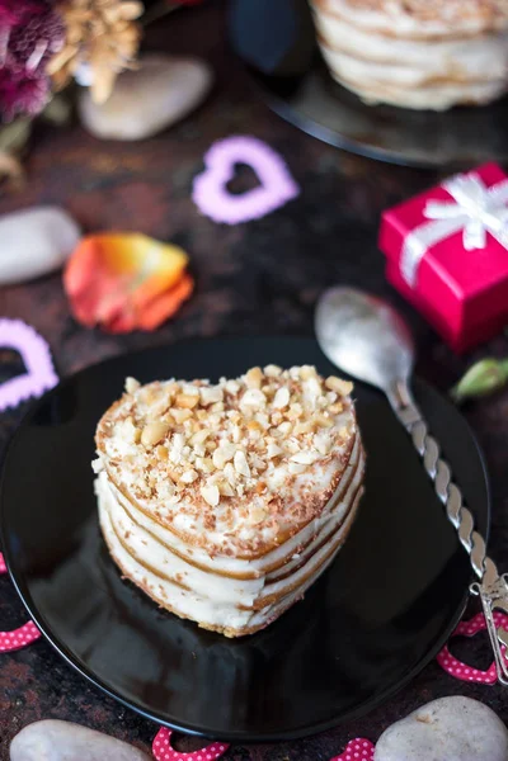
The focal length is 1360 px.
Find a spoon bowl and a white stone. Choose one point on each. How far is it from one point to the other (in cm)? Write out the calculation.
Spoon bowl: at (365, 338), depth ~ 51.0 cm
White stone: at (147, 98), depth ~ 61.2 cm
Gap across the image ~ 14.3 cm
Depth gap = 61.2 - 51.0 = 10.2 cm
Total distance = sqrt(gap across the image**2 + depth gap**2) = sqrt(14.3**2 + 10.2**2) = 17.6 cm
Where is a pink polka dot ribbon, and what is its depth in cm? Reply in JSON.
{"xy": [174, 755], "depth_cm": 43.4}
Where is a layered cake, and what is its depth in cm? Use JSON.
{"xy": [229, 490], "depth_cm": 42.0}
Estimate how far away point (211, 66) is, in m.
0.65
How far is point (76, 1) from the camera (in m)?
0.54
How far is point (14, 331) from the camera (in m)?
0.55
